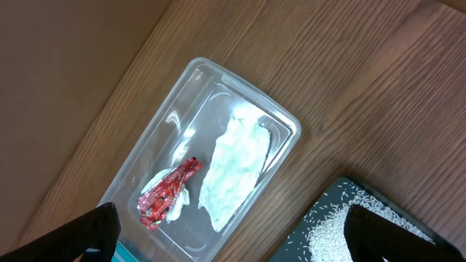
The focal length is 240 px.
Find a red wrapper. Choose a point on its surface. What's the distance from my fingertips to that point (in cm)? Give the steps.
Where the fingertips would meet: at (230, 216), depth ≈ 9.5 cm
Red wrapper: at (156, 202), depth ≈ 40.1 cm
Forward = object depth - fingertip depth = 40.1 - 9.5 = 30.6 cm
Right of the fingertips ≈ -12.7 cm
Down from the fingertips ≈ 8.9 cm
Distance = sqrt(forward^2 + right^2 + down^2) = sqrt(30.6^2 + (-12.7)^2 + 8.9^2) = 34.3 cm
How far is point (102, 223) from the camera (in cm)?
8.3
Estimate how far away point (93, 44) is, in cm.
40.2
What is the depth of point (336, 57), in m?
0.383
